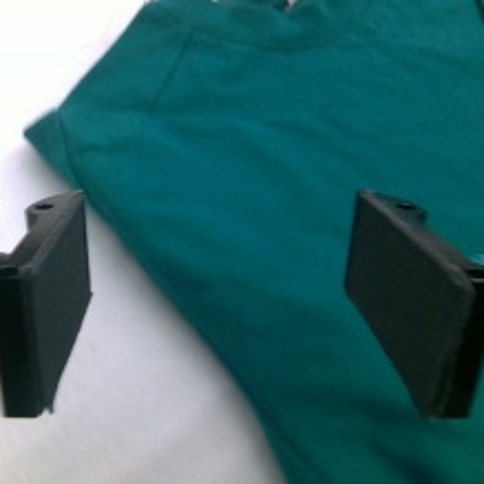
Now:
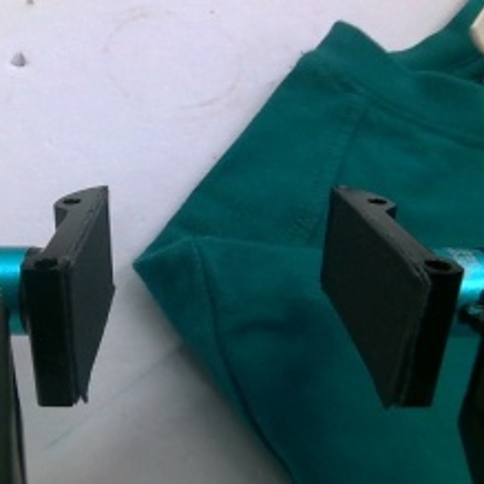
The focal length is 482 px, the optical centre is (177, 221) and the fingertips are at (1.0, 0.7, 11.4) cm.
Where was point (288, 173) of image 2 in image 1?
[133, 78]
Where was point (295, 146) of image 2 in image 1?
[139, 63]
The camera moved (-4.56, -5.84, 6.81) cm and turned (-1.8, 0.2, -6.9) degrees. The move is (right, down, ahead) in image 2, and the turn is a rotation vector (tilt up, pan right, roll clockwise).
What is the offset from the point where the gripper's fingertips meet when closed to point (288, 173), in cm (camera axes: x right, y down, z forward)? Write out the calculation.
Same point in image 1: (133, 78)
Lens distortion: small
Corrected for the turn = (133, 78) rotated by (1.8, -0.2, 6.9) degrees = (149, 57)
Parallax in x = 149 - 288 = -139 px
Pixels from centre = 149 - 177 = -28 px
Depth = (focal length * move right - pixels from centre * move ahead) / parallax = (482 * (-4.56) - (-28) * 6.81) / (-139) = (-2197.92 - (-190.68)) / (-139) = -2007.24 / (-139) = 14.4 cm
Right of the camera = (x - centre x) * depth / focal length = (288 - 177) * 14.4 / 482 = 3.3 cm
Down from the camera = (y - centre y) * depth / focal length = (173 - 221) * 14.4 / 482 = -1.4 cm
Offset = (right, down, depth) - fingertips = (3.3, -1.4, 14.4) - (1.0, 0.7, 11.4) = (2.3, -2.1, 3.0) cm
Between the fingers? no
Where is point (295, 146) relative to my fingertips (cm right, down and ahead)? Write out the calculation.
Same point in image 1: (139, 63)
Lens distortion: small
Corrected for the turn = (139, 63) rotated by (1.8, -0.2, 6.9) degrees = (157, 42)
Parallax in x = 157 - 295 = -138 px
Pixels from centre = 157 - 177 = -20 px
Depth = (focal length * move right - pixels from centre * move ahead) / parallax = (482 * (-4.56) - (-20) * 6.81) / (-138) = (-2197.92 - (-136.2)) / (-138) = -2061.72 / (-138) = 14.9 cm
Right of the camera = (x - centre x) * depth / focal length = (295 - 177) * 14.9 / 482 = 3.6 cm
Down from the camera = (y - centre y) * depth / focal length = (146 - 221) * 14.9 / 482 = -2.3 cm
Offset = (right, down, depth) - fingertips = (3.6, -2.3, 14.9) - (1.0, 0.7, 11.4) = (2.6, -3.0, 3.5) cm
Between the fingers? no
